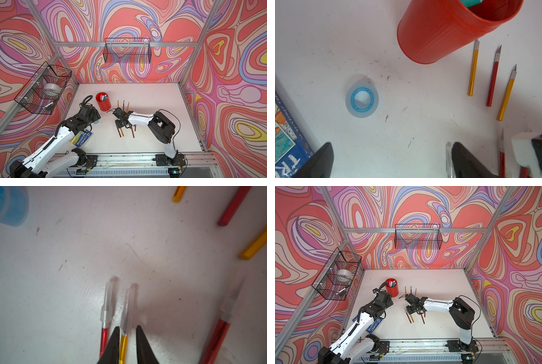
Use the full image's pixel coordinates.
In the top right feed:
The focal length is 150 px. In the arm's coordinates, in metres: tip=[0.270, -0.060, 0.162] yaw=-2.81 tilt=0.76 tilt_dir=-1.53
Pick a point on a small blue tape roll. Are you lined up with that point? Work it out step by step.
Small blue tape roll: pixel (362, 99)
Where the gripper would land if lowered vertically: (367, 126)
Error right in the image ≈ -0.011 m
Error up in the image ≈ 0.040 m
Image right, in the arm's axes = (cos(yaw), sin(yaw)) = (cos(-2.81), sin(-2.81)) = (-0.946, -0.326)
Image up, in the arm's axes = (-sin(yaw), cos(yaw)) = (0.326, -0.946)
Move = error right · image right + error up · image up = -0.011 · (-0.946, -0.326) + 0.040 · (0.326, -0.946) = (0.023, -0.034) m
Goal = tip + move = (0.270, -0.060) + (0.023, -0.034) = (0.293, -0.094) m
Length of the move = √(0.023² + (-0.034)²) = 0.041 m
Lined up (within 0.02 m)? 0.041 ≥ 0.02, so no
